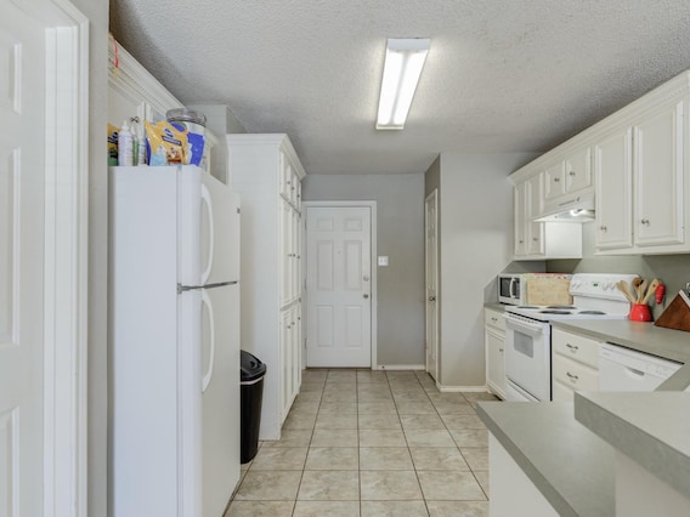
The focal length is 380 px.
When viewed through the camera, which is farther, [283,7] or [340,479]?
[340,479]

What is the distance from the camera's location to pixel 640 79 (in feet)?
7.66

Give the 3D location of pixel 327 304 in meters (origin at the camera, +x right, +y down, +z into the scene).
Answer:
(-0.22, 0.57, 4.80)

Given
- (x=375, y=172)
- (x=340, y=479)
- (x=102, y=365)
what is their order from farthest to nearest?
(x=375, y=172) → (x=340, y=479) → (x=102, y=365)

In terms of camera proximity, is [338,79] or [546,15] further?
[338,79]

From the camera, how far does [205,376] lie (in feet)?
5.32

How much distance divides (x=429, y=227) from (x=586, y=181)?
193cm

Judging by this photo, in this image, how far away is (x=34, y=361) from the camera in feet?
3.90

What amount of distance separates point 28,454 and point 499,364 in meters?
3.22

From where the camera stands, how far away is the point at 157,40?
1946 millimetres

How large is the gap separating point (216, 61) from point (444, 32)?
1.22m

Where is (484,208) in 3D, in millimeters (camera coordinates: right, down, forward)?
(1390, -502, 3816)

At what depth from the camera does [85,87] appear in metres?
1.29

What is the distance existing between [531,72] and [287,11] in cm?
146

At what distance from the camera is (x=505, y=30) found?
186cm

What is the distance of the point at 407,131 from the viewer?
3253mm

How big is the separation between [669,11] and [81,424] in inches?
113

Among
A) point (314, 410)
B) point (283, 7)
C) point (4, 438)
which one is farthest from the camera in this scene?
point (314, 410)

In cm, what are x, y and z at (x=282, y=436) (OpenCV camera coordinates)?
(-46, 133, 287)

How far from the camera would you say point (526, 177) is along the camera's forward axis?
354cm

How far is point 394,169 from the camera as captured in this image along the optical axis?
4544mm

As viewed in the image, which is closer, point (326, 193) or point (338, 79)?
point (338, 79)

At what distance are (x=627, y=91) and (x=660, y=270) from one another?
119 centimetres
